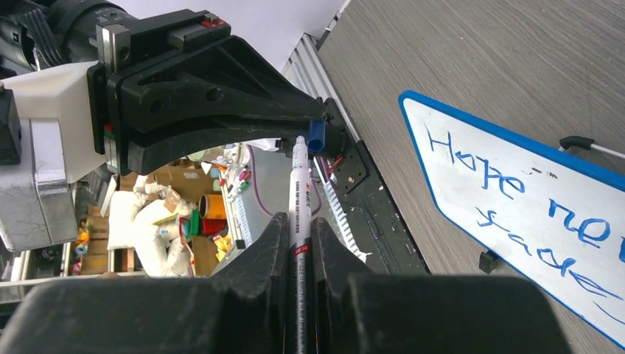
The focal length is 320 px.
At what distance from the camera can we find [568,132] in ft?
1.08

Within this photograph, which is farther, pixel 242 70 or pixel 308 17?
pixel 308 17

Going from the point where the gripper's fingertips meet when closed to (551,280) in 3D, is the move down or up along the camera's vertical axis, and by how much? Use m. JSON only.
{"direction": "down", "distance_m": 0.074}

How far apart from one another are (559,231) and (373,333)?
0.26m

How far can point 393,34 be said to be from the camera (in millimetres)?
533

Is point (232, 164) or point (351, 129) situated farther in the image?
point (232, 164)

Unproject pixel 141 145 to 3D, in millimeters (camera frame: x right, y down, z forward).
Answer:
(-84, -18, 159)

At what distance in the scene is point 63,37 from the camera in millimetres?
167

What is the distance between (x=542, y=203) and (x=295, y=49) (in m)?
0.68

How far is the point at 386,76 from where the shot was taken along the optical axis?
541mm

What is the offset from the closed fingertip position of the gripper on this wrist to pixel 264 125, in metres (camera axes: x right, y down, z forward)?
(-0.025, -0.054, 0.054)

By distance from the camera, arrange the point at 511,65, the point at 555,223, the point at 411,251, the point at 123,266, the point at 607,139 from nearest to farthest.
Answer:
the point at 555,223, the point at 607,139, the point at 511,65, the point at 411,251, the point at 123,266

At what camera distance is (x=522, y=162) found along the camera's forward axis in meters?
0.21

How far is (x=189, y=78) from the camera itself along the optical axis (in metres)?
0.17

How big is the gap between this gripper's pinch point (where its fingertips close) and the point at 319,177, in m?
0.52

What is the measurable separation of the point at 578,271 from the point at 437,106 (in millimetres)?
167

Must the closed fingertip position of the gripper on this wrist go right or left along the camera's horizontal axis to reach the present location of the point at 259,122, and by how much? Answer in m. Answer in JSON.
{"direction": "left", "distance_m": 0.028}

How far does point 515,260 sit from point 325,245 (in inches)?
12.24

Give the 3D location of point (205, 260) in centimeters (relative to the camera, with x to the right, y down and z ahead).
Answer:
(-87.7, 67.6, 270.4)

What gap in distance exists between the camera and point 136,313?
0.104ft

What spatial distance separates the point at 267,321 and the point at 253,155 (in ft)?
2.89

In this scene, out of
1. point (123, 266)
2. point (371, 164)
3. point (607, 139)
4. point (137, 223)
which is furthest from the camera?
point (123, 266)

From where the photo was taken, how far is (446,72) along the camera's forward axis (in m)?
0.45

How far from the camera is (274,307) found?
0.07 metres

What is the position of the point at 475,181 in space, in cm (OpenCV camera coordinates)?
(14.8, 0.1, 28.0)

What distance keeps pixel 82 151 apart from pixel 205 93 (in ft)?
0.22

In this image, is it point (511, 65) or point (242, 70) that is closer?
point (242, 70)
